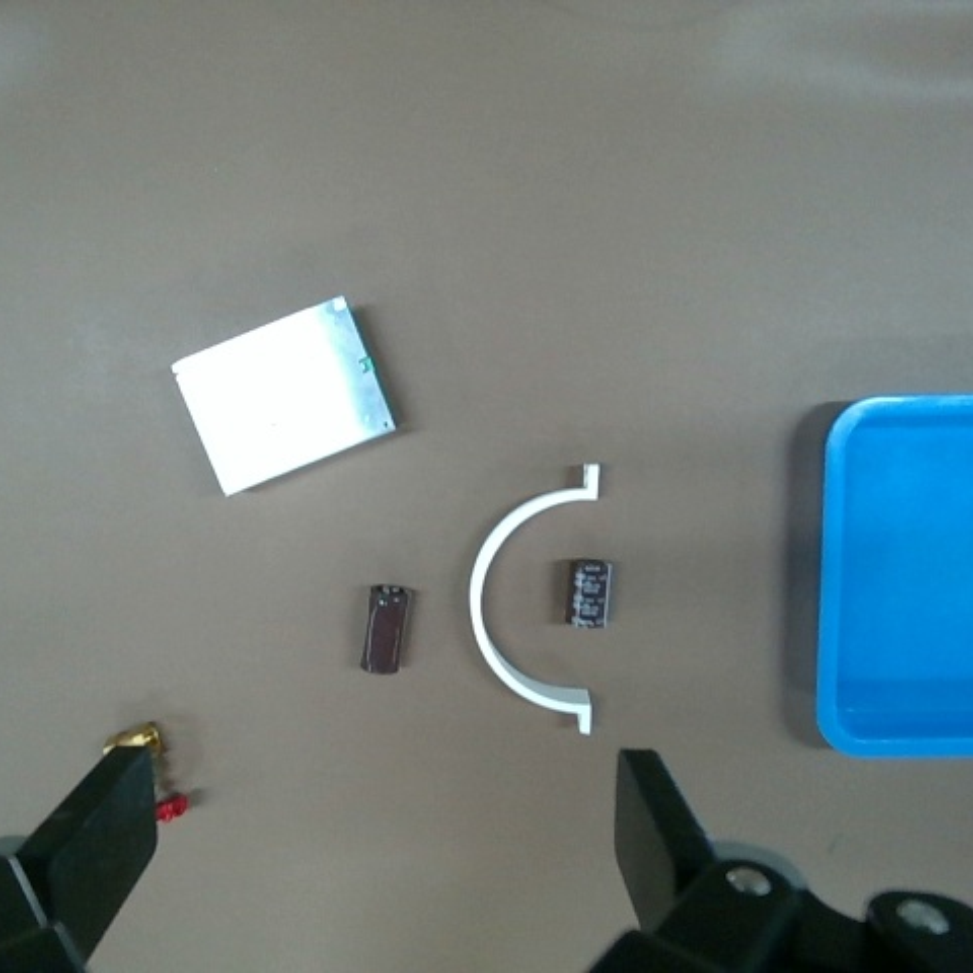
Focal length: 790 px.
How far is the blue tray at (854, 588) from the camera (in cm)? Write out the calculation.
Actual size ≈ 26.3 cm
Edges: (946, 396), (946, 755)
Size in the image = 755 - 396 = 359 px
Distance = focal length · actual size / size in the image = 790 · 26.3 / 359 = 57.9 cm
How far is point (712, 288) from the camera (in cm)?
56.8
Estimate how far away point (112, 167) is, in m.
0.566
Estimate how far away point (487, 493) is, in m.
0.588
